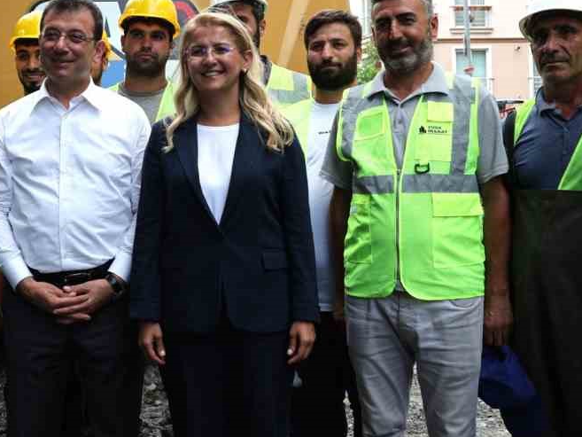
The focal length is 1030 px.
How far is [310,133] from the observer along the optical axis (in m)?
4.44

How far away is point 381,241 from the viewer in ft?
12.3

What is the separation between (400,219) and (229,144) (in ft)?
2.18

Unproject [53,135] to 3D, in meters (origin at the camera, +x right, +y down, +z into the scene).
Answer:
(-0.90, -0.31, 3.83)

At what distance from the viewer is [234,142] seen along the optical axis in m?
3.74

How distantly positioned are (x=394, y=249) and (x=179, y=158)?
0.83 meters

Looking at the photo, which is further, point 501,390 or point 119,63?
point 119,63

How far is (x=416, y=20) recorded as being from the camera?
382cm

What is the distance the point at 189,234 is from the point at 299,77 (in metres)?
1.52

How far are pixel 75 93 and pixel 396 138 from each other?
1.22 metres

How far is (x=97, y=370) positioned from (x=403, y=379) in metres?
1.13

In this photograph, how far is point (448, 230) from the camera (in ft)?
12.2

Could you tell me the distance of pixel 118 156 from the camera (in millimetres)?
3855

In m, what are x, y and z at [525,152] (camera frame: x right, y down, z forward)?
(0.83, -0.24, 3.77)

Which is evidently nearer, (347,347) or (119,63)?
(347,347)

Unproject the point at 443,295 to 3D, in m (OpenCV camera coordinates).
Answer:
(0.53, 0.27, 3.70)

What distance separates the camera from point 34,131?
384 centimetres

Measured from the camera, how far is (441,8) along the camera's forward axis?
3873cm

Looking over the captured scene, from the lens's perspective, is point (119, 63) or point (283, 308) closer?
point (283, 308)

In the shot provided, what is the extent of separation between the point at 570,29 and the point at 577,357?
1.11m

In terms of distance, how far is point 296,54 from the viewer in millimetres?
6733
